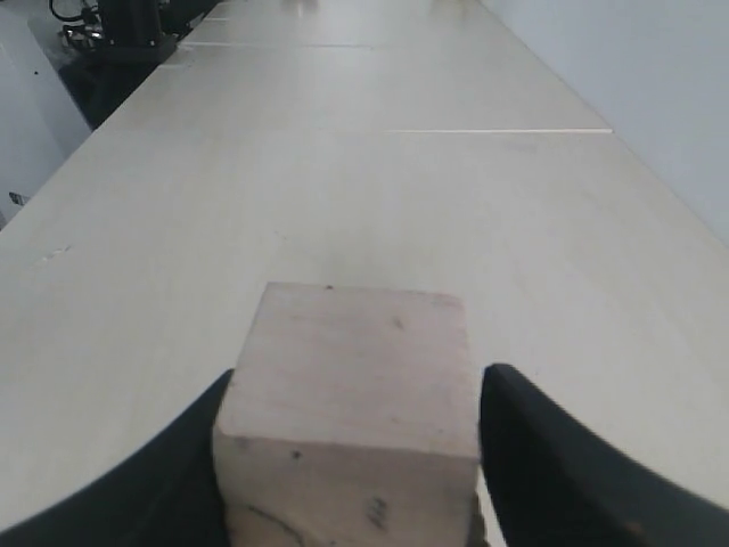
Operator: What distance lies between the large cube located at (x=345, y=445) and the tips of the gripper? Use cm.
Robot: 3.6 centimetres.
